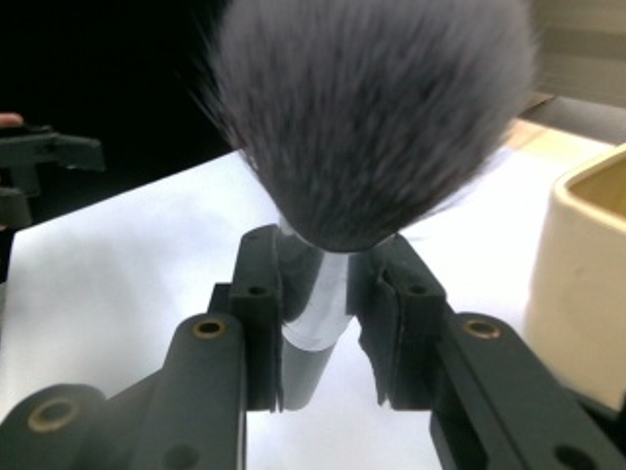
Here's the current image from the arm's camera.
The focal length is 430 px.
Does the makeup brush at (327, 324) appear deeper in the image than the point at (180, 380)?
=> Yes.
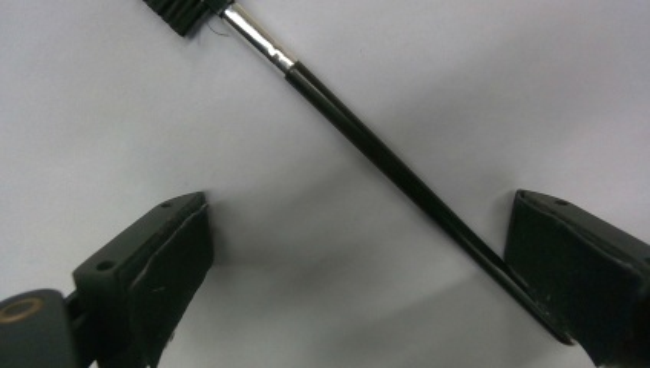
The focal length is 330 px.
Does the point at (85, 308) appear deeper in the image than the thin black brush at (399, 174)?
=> No.
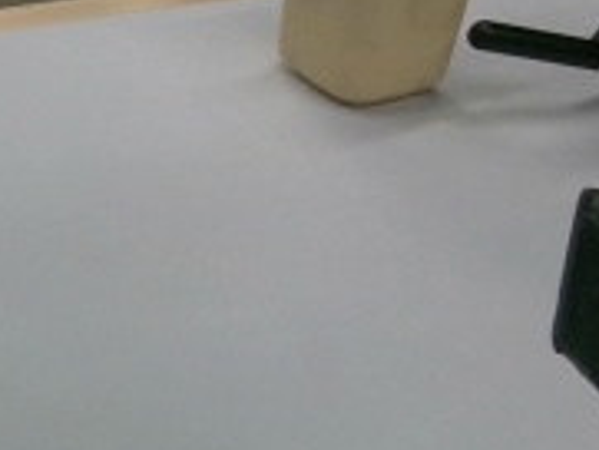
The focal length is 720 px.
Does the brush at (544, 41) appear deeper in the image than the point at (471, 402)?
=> Yes.
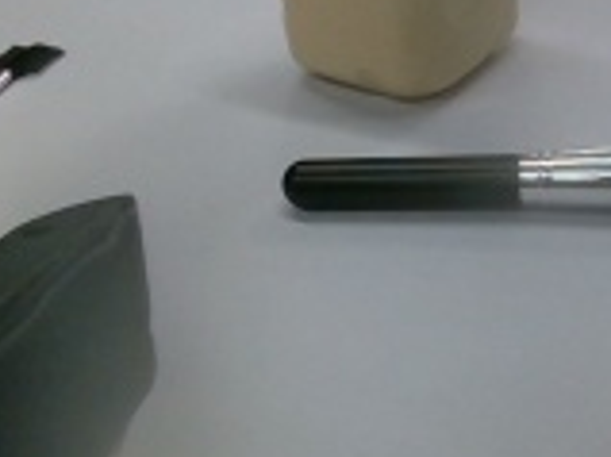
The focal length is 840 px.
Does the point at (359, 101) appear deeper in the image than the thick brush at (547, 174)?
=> Yes.
